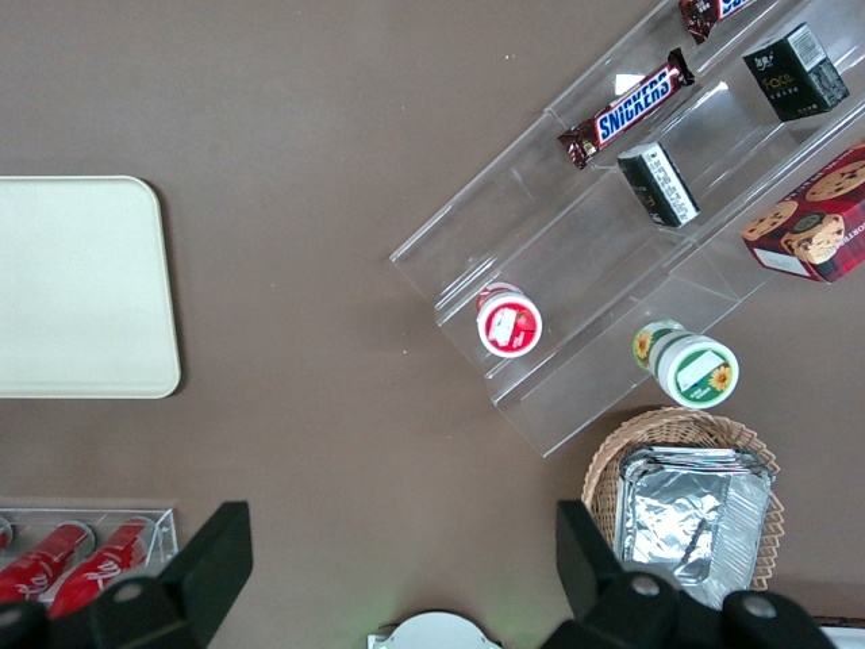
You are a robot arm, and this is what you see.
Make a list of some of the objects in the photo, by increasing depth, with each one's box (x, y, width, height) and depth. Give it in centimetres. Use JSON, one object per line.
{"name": "white green round container", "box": [633, 320, 106, 88], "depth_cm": 37.6}
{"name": "white red round container", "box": [476, 283, 67, 75], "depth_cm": 41.1}
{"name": "small black box", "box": [618, 142, 82, 85], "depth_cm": 42.0}
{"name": "chocolate bar", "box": [558, 49, 137, 120], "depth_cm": 49.0}
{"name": "silver foil package", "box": [614, 448, 160, 160], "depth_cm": 57.8}
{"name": "clear plastic shelf", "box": [392, 0, 473, 454], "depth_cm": 58.4}
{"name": "wicker basket", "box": [583, 408, 201, 182], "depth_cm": 61.8}

